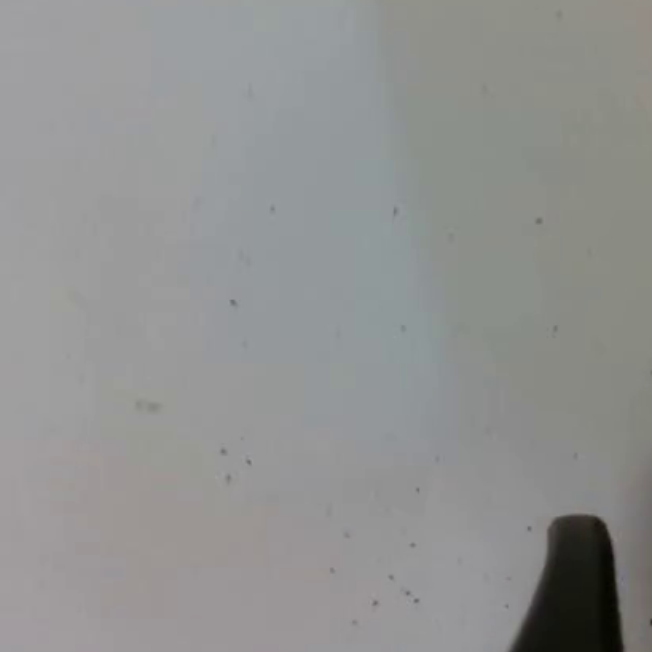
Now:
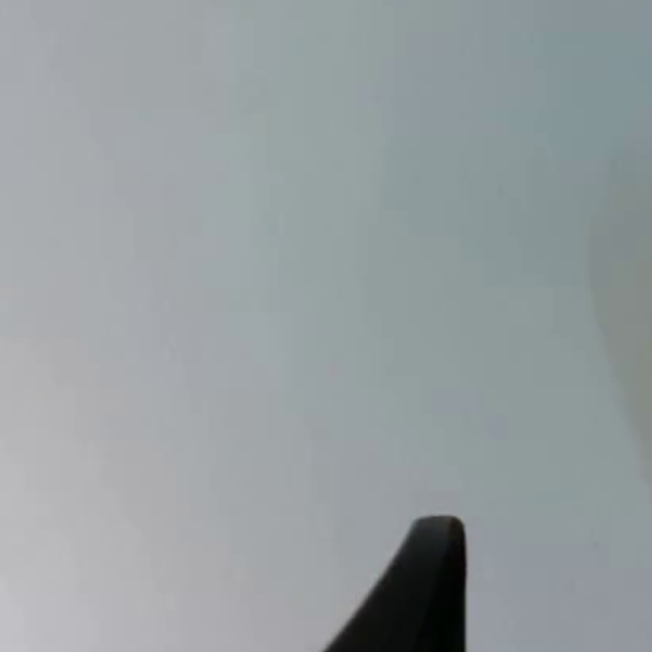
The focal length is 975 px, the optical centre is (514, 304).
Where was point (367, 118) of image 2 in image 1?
out of view
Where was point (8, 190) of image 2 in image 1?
out of view
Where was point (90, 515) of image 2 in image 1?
out of view
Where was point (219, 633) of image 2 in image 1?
out of view
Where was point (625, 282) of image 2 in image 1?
out of view
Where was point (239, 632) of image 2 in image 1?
out of view
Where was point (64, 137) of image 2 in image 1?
out of view
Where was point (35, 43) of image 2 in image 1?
out of view
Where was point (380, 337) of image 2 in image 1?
out of view
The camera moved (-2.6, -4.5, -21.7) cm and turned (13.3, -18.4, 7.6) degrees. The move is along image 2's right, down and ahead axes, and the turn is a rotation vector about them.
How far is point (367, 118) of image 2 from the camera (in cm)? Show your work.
Match in image 1: out of view, so can't triangulate
Estimated depth ~ 38.6 cm
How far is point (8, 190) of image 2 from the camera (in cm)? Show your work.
Match in image 1: out of view, so can't triangulate
Estimated depth ~ 38.0 cm
